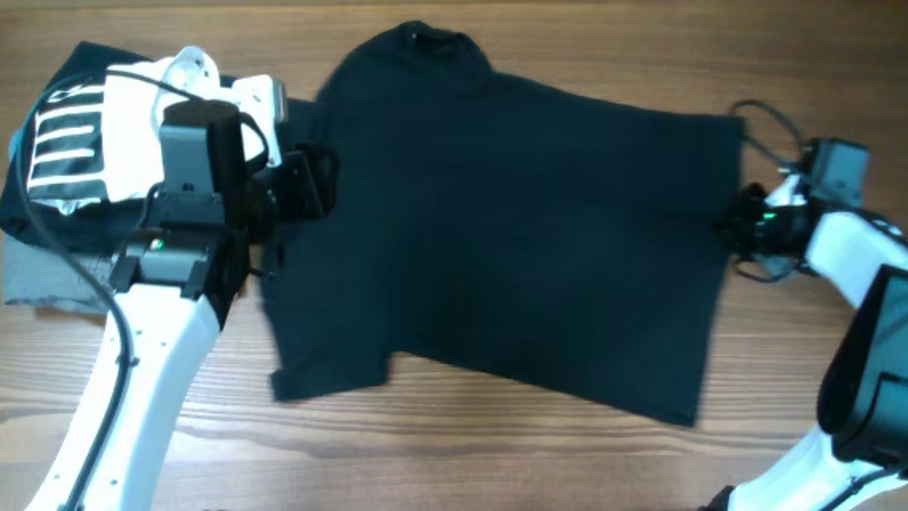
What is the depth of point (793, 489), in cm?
58.5
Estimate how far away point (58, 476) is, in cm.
42.4
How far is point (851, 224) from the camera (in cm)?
63.9
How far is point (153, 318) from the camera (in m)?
0.485
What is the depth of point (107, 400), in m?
0.451
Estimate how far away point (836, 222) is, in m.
0.654
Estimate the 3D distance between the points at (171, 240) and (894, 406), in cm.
50.8
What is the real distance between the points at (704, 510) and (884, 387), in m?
0.281
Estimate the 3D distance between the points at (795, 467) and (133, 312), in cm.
51.9
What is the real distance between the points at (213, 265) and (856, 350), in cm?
45.4
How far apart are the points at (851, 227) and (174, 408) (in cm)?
56.8
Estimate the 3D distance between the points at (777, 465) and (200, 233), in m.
0.511
